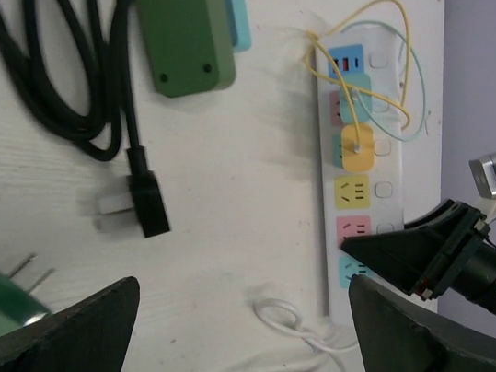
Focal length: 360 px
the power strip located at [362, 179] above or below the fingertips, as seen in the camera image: above
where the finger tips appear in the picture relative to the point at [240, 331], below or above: above
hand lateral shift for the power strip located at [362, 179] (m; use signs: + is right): 0.107
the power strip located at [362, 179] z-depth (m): 0.358
